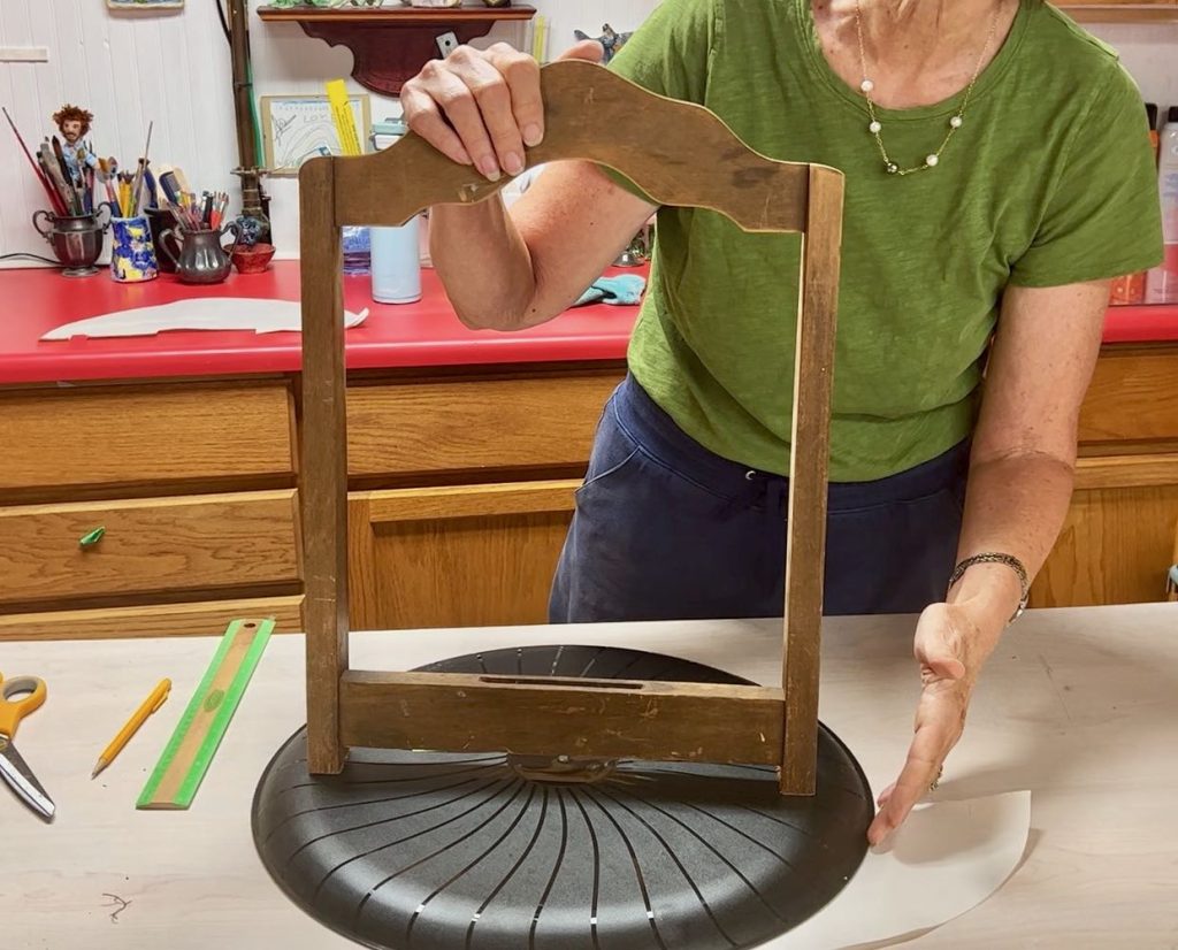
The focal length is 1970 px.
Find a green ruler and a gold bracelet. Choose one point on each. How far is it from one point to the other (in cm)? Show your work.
Green ruler: at (206, 717), depth ~ 156.2 cm
Gold bracelet: at (997, 560), depth ~ 162.0 cm
Gap across the image ~ 65.0 cm
Depth gap = 162.0 - 156.2 = 5.8 cm
Straight-line distance = sqrt(gap across the image**2 + depth gap**2) = sqrt(65.0**2 + 5.8**2) = 65.3 cm
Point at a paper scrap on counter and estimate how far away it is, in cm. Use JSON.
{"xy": [197, 318], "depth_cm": 245.3}
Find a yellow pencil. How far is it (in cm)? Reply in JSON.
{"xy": [134, 724], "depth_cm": 154.7}
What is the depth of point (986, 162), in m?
1.704
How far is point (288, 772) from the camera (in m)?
1.483
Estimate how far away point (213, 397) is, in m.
2.364
